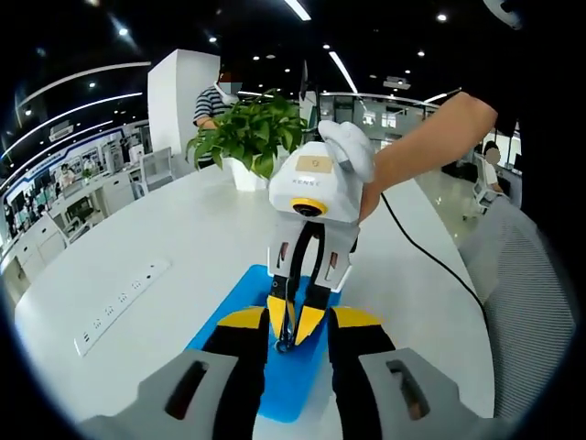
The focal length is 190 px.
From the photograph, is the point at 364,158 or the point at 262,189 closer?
the point at 364,158

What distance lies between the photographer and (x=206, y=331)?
0.535ft

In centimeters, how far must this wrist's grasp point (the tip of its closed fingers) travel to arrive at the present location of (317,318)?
5.8

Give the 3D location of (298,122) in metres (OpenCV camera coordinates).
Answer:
(0.005, -0.311, 0.559)

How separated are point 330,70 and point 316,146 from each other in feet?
18.204

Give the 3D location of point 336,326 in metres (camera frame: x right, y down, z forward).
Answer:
(0.020, 0.053, 0.085)

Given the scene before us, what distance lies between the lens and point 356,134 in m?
0.125

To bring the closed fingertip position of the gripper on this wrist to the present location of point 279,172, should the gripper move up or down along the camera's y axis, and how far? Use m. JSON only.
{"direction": "up", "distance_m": 0.093}

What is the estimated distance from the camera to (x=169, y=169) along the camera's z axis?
2.042m

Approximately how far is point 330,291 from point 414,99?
21.991 ft

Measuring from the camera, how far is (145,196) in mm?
722

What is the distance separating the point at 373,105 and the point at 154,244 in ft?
21.159

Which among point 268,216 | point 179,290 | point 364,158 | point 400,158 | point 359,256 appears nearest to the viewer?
point 364,158

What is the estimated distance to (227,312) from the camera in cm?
19.7

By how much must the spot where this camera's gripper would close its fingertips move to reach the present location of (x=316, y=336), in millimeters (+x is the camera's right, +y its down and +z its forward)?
(21, 83, 88)

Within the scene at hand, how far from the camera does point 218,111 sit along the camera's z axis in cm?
123.7

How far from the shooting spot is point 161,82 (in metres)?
2.009

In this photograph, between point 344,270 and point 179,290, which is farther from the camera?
point 179,290

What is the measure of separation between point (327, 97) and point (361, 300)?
6625 mm

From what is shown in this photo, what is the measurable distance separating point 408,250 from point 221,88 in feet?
5.208

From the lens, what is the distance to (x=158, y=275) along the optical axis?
291 millimetres

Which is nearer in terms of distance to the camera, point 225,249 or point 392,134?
point 225,249

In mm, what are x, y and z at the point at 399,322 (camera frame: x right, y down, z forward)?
(139, 137, 207)

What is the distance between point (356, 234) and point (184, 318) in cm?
25.7

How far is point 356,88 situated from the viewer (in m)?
4.812

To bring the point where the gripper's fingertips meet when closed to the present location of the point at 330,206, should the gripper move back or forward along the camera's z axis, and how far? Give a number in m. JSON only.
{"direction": "forward", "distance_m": 0.020}

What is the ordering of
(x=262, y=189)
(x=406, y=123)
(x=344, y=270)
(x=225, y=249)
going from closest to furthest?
(x=344, y=270)
(x=225, y=249)
(x=262, y=189)
(x=406, y=123)
